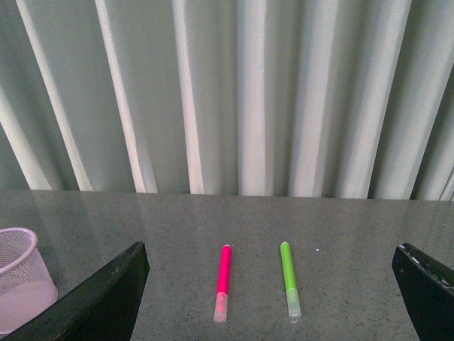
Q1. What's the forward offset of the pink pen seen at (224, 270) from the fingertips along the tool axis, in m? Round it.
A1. 0.24

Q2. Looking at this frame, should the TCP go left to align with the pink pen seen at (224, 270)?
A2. yes

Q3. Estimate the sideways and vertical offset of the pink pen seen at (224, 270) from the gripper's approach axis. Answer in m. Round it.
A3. left 0.03 / down 0.26

